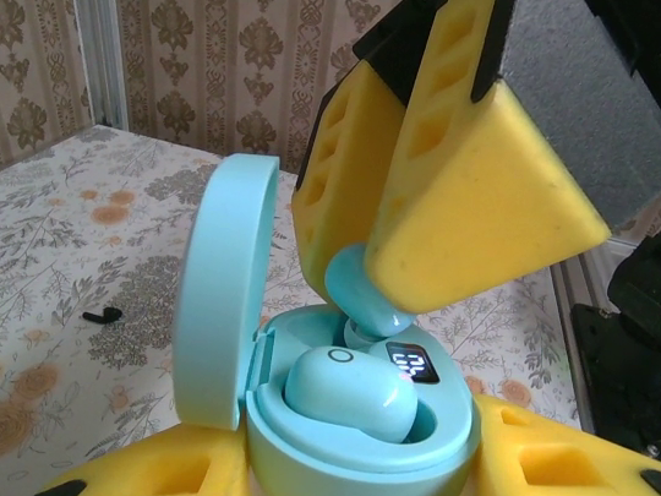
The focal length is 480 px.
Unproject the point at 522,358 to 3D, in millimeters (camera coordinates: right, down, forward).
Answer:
(190, 109, 464)

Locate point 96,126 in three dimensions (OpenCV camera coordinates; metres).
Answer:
(-0.367, -0.190, 0.759)

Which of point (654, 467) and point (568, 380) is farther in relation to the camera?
point (568, 380)

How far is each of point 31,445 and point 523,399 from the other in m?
0.390

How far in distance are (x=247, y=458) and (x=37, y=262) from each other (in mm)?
501

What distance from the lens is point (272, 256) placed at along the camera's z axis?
0.546 m

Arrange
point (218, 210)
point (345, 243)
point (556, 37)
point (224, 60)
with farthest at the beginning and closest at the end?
point (224, 60)
point (345, 243)
point (556, 37)
point (218, 210)

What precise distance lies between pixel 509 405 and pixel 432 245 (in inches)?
1.22

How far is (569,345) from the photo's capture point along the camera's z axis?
0.488 metres

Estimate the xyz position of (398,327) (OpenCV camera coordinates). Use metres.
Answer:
(0.014, 0.016, 0.095)

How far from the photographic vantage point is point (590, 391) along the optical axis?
43.5 cm

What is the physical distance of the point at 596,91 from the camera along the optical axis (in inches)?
3.28

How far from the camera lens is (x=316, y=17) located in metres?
0.655

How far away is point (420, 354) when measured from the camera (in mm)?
94

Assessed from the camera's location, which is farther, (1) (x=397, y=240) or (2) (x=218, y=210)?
(1) (x=397, y=240)

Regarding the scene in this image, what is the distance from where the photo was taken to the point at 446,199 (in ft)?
0.257

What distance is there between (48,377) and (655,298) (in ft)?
1.601

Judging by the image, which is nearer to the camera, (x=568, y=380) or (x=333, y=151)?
(x=333, y=151)

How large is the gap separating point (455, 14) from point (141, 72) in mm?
795

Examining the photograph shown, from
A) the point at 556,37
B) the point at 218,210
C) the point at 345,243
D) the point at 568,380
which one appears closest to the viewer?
the point at 218,210

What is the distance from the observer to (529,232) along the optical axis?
80mm

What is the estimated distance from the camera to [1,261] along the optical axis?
48.1 cm

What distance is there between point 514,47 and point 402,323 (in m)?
0.054
